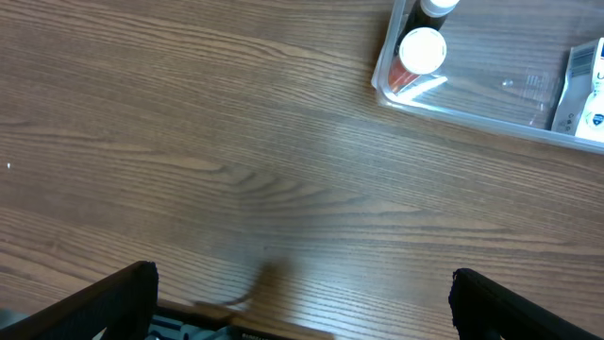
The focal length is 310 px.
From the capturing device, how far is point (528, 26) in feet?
1.154

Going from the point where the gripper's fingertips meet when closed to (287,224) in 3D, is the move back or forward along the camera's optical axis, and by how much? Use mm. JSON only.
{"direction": "forward", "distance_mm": 294}

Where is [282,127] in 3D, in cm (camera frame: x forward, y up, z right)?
(38.0, 5.3, -2.5)

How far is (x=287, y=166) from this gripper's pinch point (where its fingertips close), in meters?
0.291

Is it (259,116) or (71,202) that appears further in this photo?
(71,202)

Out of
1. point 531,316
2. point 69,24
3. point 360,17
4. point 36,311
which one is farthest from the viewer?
point 36,311

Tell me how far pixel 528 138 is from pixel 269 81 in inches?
12.53

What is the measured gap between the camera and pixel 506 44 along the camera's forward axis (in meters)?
0.355

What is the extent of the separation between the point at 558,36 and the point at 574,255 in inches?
10.28

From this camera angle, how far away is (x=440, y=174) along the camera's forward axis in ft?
1.220

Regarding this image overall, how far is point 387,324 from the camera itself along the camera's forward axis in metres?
0.391

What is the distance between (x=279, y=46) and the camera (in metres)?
0.372

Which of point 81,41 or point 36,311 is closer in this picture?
point 81,41

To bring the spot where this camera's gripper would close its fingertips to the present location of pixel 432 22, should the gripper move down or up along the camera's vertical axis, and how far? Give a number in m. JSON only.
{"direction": "up", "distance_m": 0.168}

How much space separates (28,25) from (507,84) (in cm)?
60.0

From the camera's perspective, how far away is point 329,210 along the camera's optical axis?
0.384m

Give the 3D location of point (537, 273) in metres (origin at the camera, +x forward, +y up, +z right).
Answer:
(0.374, -0.126, 0.289)

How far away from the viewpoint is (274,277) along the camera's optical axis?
0.396 metres

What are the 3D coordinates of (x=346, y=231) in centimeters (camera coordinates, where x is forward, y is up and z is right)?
(38.5, -7.6, 5.5)

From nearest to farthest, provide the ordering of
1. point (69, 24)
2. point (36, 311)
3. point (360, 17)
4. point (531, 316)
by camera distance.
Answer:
point (531, 316)
point (360, 17)
point (69, 24)
point (36, 311)

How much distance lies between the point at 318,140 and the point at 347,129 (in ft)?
0.124

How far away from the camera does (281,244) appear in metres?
0.391

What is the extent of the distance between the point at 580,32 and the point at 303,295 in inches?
17.82

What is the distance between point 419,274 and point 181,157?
1.100ft

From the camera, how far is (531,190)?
1.202 ft

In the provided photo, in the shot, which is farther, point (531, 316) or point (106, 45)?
point (106, 45)

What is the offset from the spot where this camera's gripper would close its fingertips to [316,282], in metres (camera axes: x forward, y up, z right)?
(0.297, -0.110, 0.018)
